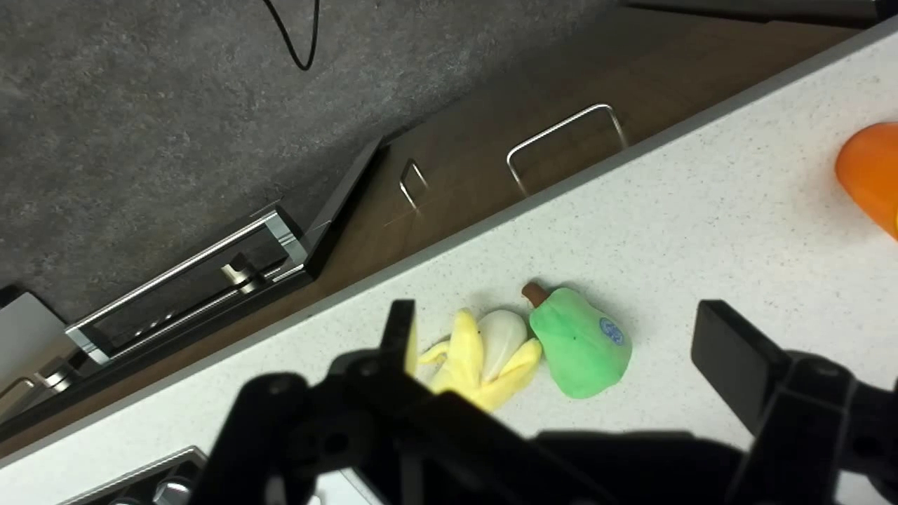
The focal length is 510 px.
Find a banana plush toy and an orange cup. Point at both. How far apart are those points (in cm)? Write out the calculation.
Banana plush toy: pixel (465, 351), depth: about 39.0 cm
Orange cup: pixel (873, 168), depth: about 31.8 cm
Gap across the image: about 28.0 cm
Depth gap = 39.0 - 31.8 = 7.2 cm
Distance = sqrt(gap across the image^2 + depth gap^2) = sqrt(28.0^2 + 7.2^2) = 28.9 cm
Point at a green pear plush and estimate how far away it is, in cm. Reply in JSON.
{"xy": [579, 347], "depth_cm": 38.3}
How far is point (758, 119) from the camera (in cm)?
34.9
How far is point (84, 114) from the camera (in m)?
1.315
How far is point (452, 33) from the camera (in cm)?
116.6
